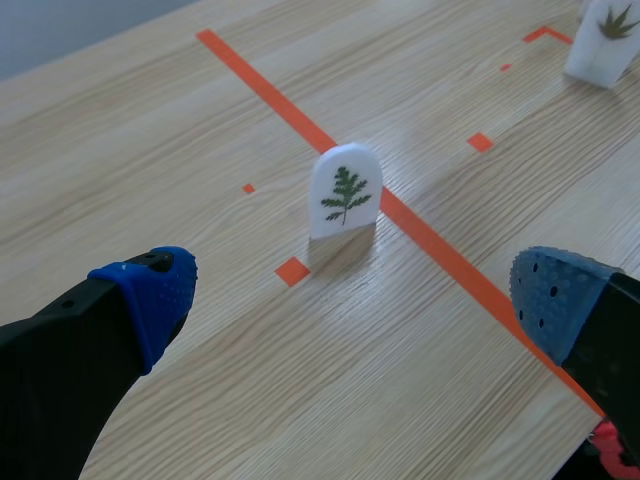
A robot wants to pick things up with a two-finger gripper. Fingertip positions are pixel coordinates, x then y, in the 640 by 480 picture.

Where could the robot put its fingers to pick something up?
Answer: [[291, 190], [395, 171]]

